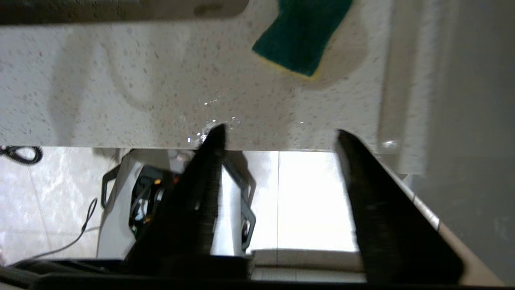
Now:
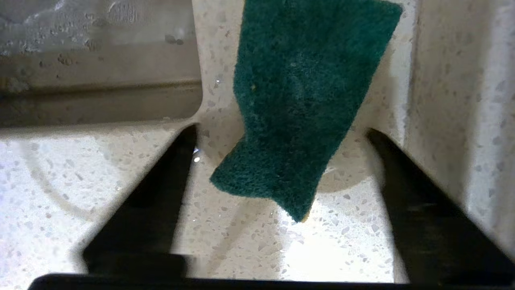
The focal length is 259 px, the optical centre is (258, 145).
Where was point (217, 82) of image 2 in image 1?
out of view
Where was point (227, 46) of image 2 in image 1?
out of view
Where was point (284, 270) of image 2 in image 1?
[292, 136]
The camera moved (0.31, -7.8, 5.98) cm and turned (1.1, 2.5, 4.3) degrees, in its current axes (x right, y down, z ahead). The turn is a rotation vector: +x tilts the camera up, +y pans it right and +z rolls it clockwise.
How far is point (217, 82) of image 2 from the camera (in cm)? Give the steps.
In image 1: out of view, so can't triangulate
Depth ≈ 12.2 cm
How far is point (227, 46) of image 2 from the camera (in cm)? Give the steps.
In image 1: out of view, so can't triangulate
Depth ≈ 11.8 cm
